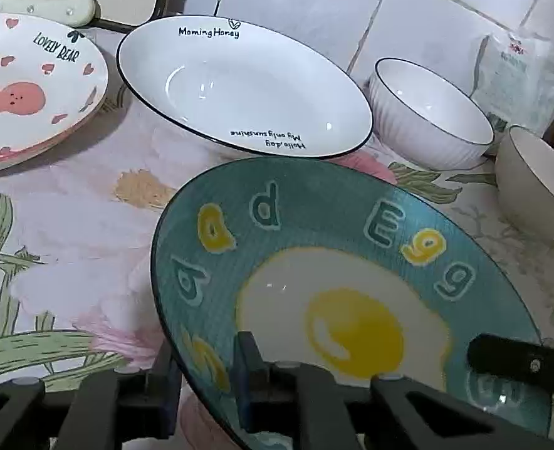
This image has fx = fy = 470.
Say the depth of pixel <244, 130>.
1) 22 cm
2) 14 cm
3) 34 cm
3
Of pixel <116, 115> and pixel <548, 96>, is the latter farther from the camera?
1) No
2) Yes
2
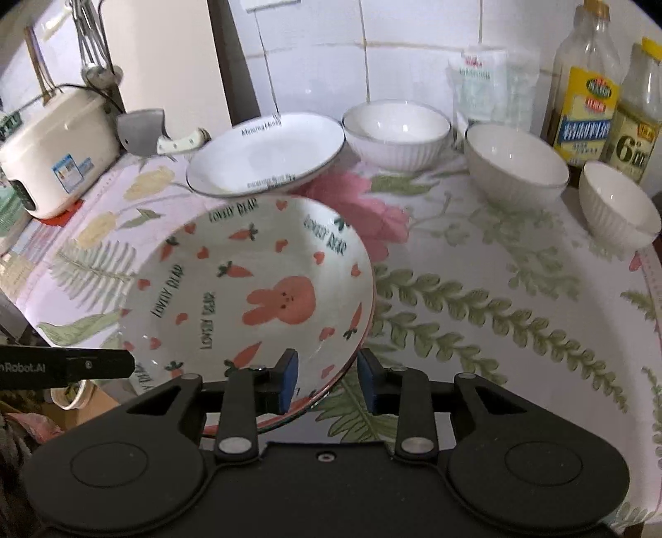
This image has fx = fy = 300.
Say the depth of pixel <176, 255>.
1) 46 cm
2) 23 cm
2
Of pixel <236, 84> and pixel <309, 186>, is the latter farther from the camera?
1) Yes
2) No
2
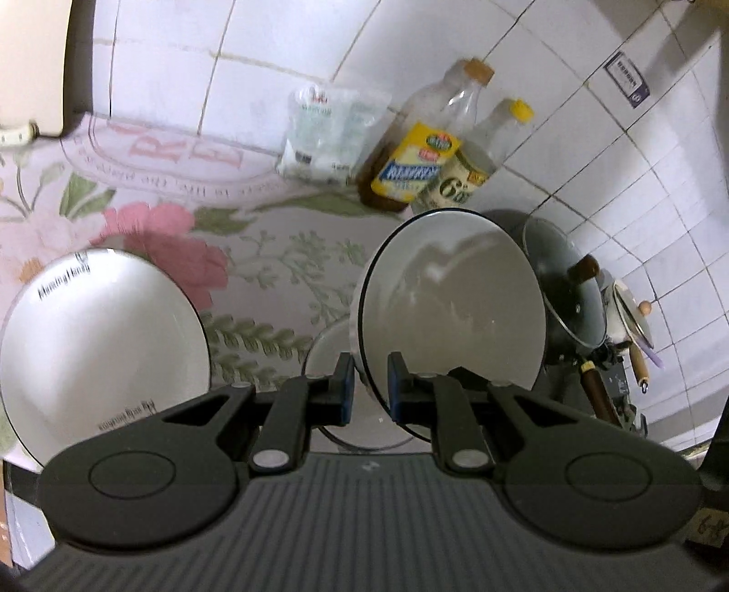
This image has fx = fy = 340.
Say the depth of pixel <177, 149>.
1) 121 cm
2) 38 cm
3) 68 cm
2
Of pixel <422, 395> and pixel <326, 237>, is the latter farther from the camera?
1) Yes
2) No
1
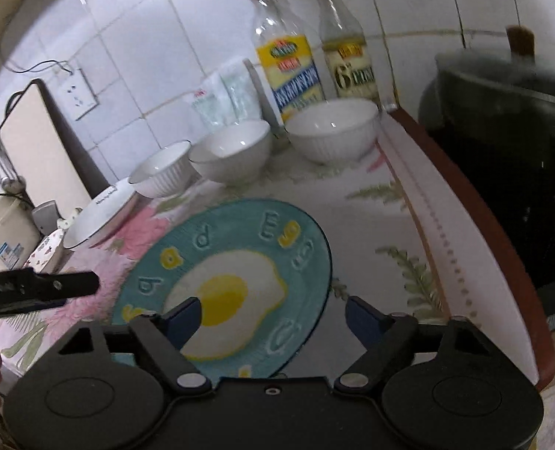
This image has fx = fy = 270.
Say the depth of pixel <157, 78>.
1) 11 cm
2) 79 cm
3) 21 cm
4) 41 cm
4
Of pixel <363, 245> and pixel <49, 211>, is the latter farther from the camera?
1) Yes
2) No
1
